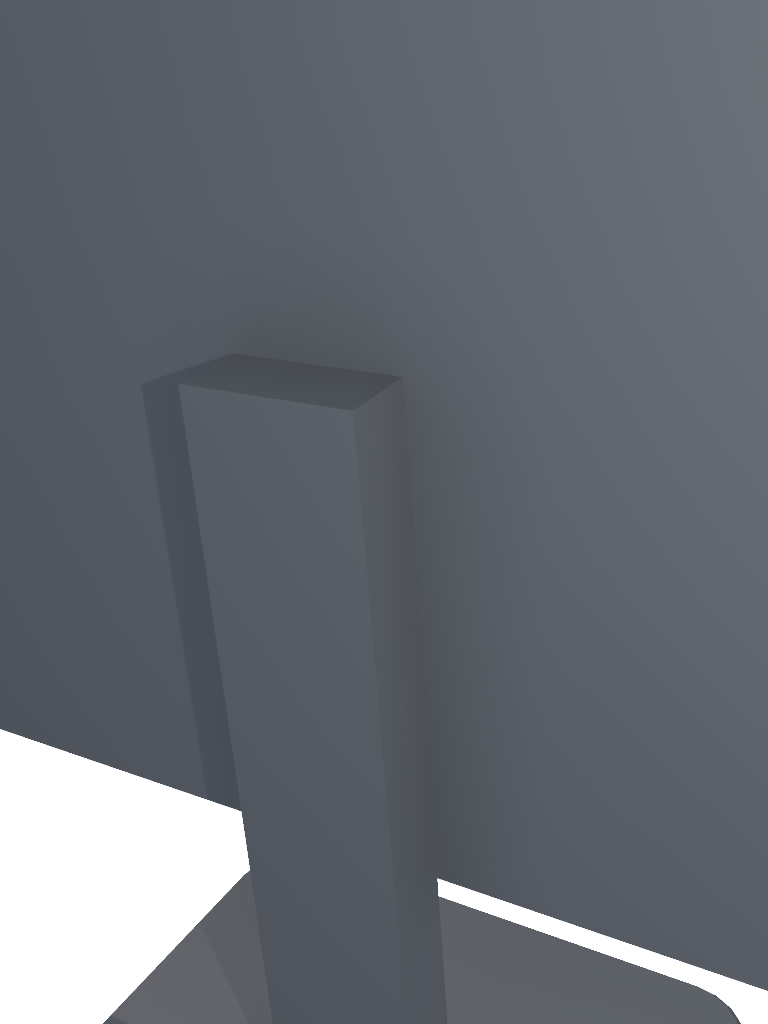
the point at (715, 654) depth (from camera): 0.342 metres
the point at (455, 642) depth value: 0.385 metres
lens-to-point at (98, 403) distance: 0.419 metres
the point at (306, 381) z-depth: 0.356 metres
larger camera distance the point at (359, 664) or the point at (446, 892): the point at (446, 892)
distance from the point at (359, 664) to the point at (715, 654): 0.095 metres
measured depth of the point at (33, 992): 0.547 metres
